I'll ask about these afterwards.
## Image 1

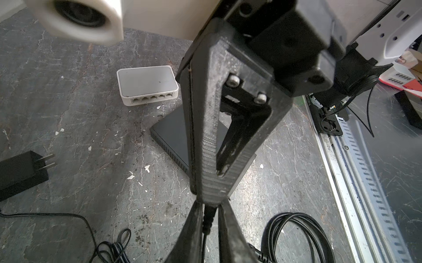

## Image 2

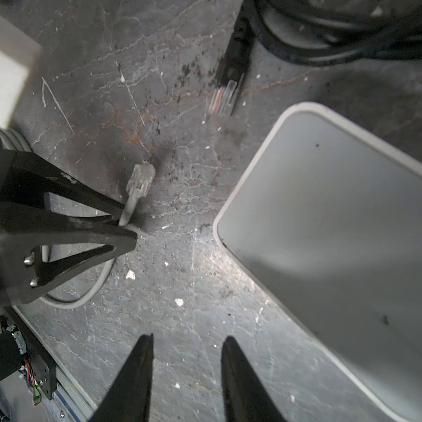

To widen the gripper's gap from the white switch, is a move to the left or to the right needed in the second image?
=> left
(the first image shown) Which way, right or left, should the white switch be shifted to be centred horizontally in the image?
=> right
